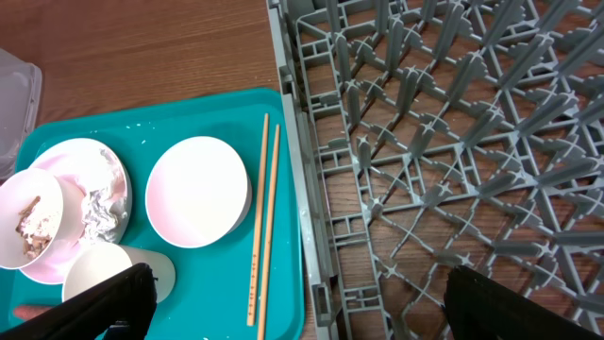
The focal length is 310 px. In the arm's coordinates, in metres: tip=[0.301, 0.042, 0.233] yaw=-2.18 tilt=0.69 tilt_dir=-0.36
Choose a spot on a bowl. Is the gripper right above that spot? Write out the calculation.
Bowl: at (198, 195)
Where the gripper would land: (344, 253)
Error right in the image ≈ -0.171 m
Error up in the image ≈ 0.065 m
Image right, in the arm's axes = (cos(yaw), sin(yaw)) = (cos(-2.18), sin(-2.18)) = (-0.572, -0.820)
Image up, in the arm's axes = (-sin(yaw), cos(yaw)) = (0.820, -0.572)
Move = error right * image right + error up * image up = -0.171 * (-0.572, -0.820) + 0.065 * (0.820, -0.572) = (0.151, 0.103) m
Target = tip + move = (0.301, 0.042) + (0.151, 0.103) = (0.452, 0.145) m
Length of the move = sqrt(0.151^2 + 0.103^2) = 0.183 m
Lined up (within 0.02 m)? 0.183 >= 0.02, so no
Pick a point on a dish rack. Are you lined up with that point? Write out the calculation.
Dish rack: at (444, 91)
Where the gripper would land: (344, 253)
Error right in the image ≈ 0.110 m
Error up in the image ≈ 0.169 m
Image right, in the arm's axes = (cos(yaw), sin(yaw)) = (cos(-2.18), sin(-2.18)) = (-0.572, -0.820)
Image up, in the arm's axes = (-sin(yaw), cos(yaw)) = (0.820, -0.572)
Move = error right * image right + error up * image up = 0.110 * (-0.572, -0.820) + 0.169 * (0.820, -0.572) = (0.076, -0.187) m
Target = tip + move = (0.301, 0.042) + (0.076, -0.187) = (0.377, -0.145) m
Length of the move = sqrt(0.076^2 + (-0.187)^2) = 0.202 m
Lined up (within 0.02 m)? 0.202 >= 0.02, so no
